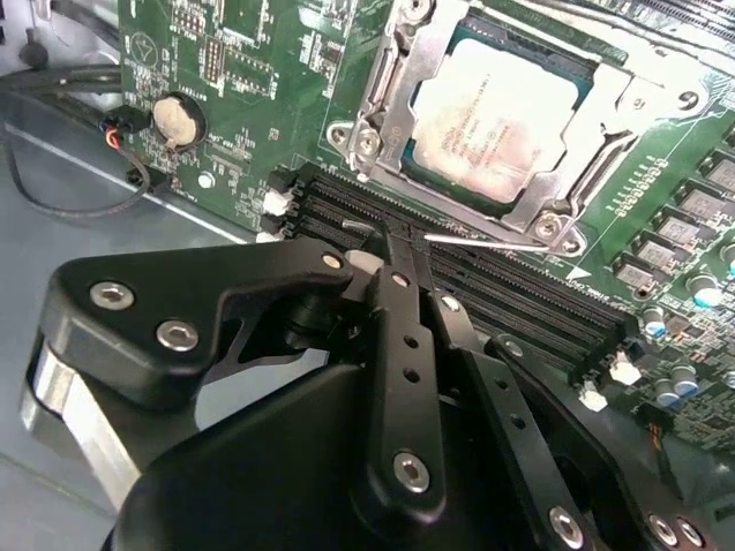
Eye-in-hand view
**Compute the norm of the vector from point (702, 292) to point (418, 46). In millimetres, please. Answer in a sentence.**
Measured point to point, point (702, 292) and point (418, 46) are 122 mm apart.

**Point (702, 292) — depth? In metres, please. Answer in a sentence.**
From where the picture was taken, point (702, 292) is about 0.151 m away.

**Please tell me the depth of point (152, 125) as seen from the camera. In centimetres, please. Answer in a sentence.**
The estimated depth of point (152, 125) from the camera is 19.5 cm.

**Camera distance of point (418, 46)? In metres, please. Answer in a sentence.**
Point (418, 46) lies at roughly 0.137 m from the camera.

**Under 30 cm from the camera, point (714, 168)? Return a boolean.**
true

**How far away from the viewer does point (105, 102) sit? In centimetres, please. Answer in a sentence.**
From the viewpoint of this photo, point (105, 102) is 21.4 cm away.

